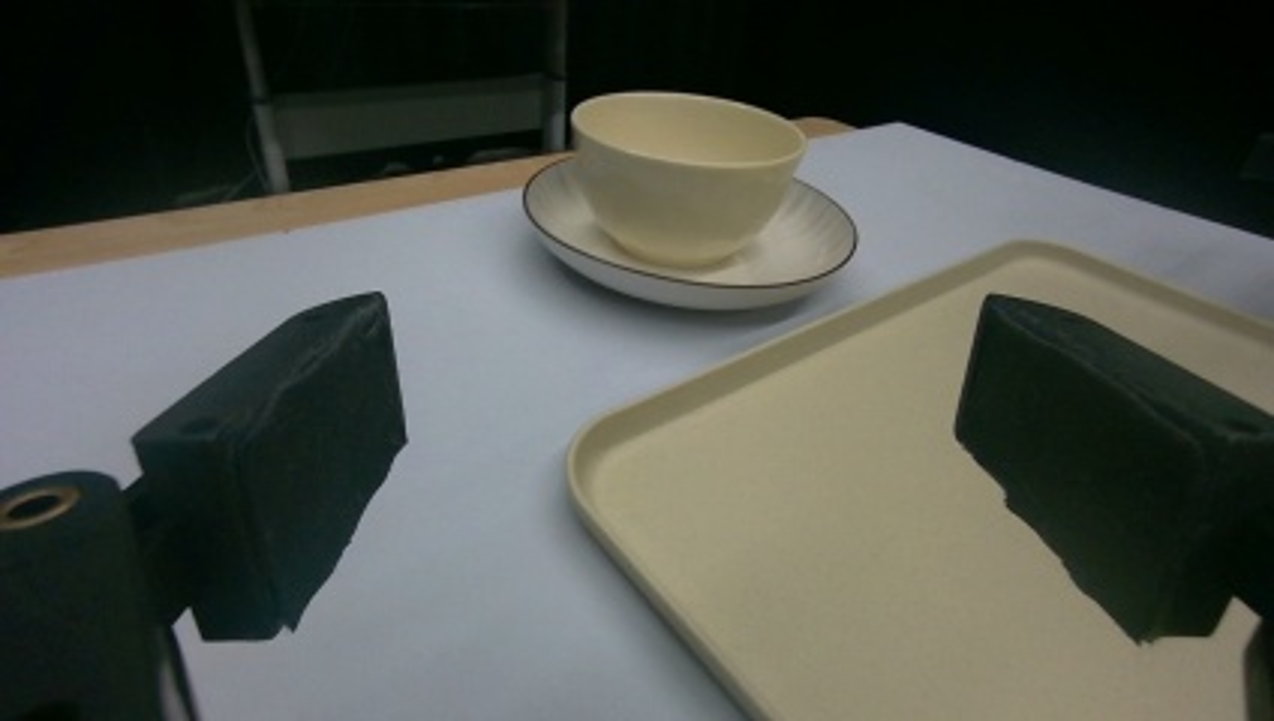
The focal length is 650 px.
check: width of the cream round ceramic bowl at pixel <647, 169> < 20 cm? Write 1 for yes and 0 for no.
1
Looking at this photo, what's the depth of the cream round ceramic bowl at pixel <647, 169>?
I'd estimate 11.5 in.
